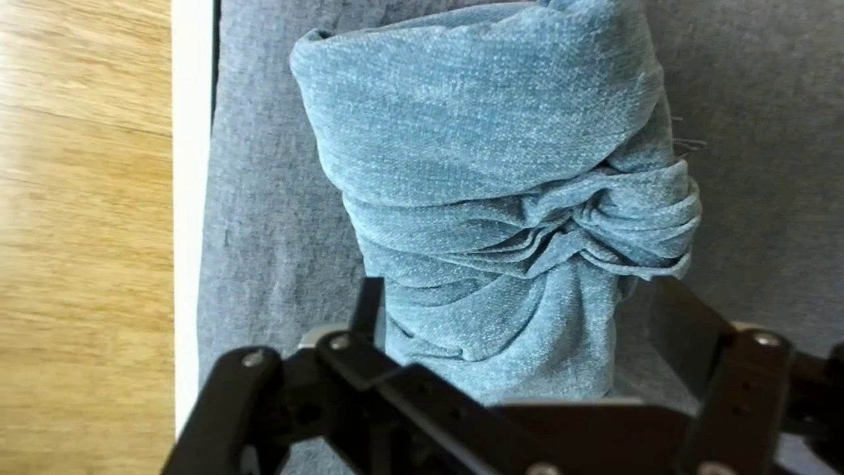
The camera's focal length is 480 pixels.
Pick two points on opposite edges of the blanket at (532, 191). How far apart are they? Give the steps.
True size ≈ 25.3 cm
Edge pixels: (358, 243), (673, 149)
Size in pixels = √((673 − 358)² + (243 − 149)²) = 329 px
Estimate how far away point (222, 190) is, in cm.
51.9
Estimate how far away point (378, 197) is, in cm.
38.5
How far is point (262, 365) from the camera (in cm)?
10.5
